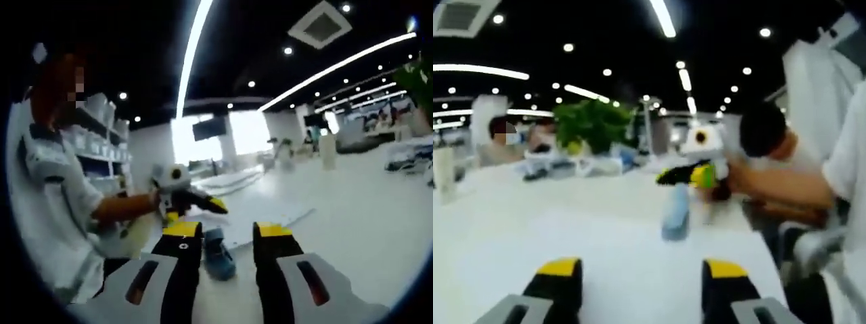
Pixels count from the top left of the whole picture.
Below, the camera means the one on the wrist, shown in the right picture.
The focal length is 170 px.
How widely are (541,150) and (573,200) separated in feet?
2.860

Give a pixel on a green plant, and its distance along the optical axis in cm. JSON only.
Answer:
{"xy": [595, 121], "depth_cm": 53.8}

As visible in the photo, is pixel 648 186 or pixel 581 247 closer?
pixel 581 247

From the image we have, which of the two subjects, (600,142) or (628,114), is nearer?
(600,142)

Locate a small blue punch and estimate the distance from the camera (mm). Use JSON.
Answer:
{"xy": [674, 211], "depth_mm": 182}

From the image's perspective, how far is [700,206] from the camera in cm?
29.8

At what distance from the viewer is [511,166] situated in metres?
0.733

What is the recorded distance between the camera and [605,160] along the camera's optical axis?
55.2 centimetres

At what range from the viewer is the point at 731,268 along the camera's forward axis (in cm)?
8.5

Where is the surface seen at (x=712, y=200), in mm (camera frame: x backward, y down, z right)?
(-331, 75, 129)

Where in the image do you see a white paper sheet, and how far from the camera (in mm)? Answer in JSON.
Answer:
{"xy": [625, 248], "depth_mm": 167}

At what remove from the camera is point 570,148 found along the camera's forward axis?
0.599 metres

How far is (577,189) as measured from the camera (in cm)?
37.1

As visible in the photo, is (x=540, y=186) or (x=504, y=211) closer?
(x=504, y=211)

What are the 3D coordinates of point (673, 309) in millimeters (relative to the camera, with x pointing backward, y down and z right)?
(-88, 102, 18)

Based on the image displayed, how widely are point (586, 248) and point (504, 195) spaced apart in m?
0.299

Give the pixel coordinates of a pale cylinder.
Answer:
(442, 170)

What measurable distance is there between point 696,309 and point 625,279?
6.4 centimetres

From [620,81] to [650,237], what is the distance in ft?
16.453

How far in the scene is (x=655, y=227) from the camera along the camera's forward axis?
0.219 meters

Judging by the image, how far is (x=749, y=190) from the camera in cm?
30.4
